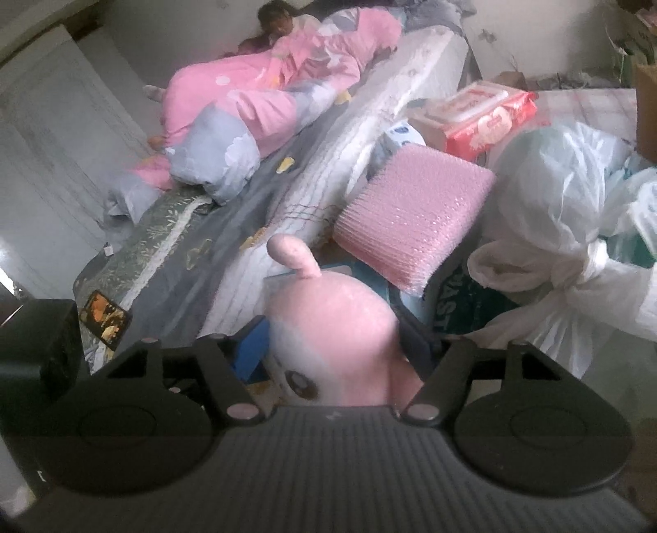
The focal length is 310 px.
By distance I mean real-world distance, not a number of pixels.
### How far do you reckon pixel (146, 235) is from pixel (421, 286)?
60 cm

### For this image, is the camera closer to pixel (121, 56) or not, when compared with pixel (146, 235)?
No

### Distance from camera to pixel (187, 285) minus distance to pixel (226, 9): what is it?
-131 cm

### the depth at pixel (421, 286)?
18 cm

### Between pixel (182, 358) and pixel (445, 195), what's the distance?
18 cm

